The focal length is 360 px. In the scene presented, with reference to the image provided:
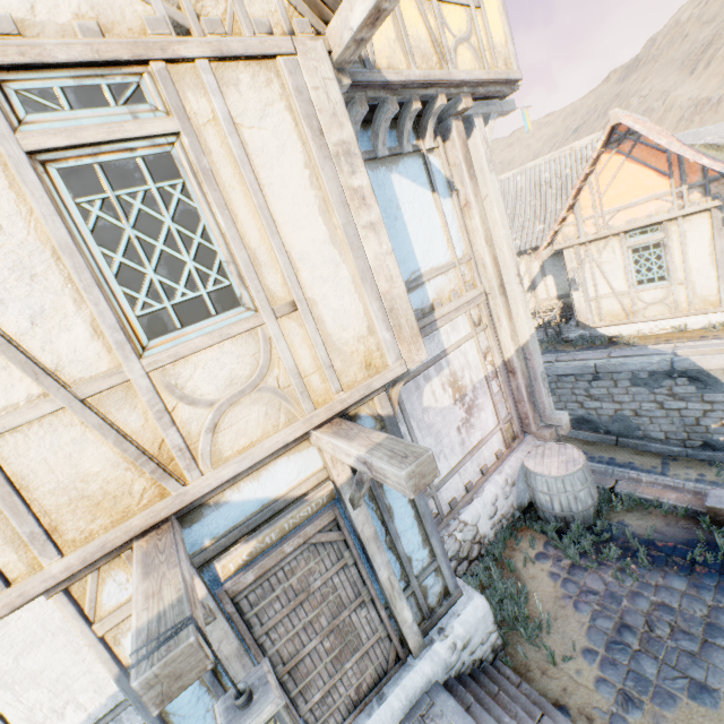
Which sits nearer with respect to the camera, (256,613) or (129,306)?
(129,306)

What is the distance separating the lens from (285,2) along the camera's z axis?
3.15 meters

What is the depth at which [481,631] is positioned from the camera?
14.2 ft

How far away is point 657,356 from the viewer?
982cm

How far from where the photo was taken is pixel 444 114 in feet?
18.5

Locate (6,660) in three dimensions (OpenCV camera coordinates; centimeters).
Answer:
(-342, 287, 348)

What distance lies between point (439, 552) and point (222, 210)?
13.8ft

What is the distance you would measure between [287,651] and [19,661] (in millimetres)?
2701

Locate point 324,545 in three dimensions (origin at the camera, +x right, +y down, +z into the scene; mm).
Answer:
(-360, 1748, 3441)

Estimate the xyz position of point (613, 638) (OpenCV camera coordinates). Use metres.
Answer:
(3.04, 3.34, 4.37)

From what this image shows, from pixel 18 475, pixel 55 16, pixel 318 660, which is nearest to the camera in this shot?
pixel 18 475

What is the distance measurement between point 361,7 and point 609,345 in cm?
1198

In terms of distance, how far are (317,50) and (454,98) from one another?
3180mm

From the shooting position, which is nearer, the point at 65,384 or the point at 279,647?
the point at 65,384

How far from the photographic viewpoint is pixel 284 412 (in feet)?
9.98

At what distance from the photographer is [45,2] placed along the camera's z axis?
233 centimetres

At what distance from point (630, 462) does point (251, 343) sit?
12271 millimetres

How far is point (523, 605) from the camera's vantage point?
5000 mm

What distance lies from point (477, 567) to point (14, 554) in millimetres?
5755

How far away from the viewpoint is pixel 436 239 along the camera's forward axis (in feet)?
18.5

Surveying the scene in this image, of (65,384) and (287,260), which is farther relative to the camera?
(287,260)

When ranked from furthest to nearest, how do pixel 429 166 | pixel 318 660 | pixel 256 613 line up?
1. pixel 429 166
2. pixel 318 660
3. pixel 256 613

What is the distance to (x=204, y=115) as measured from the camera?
2648 millimetres
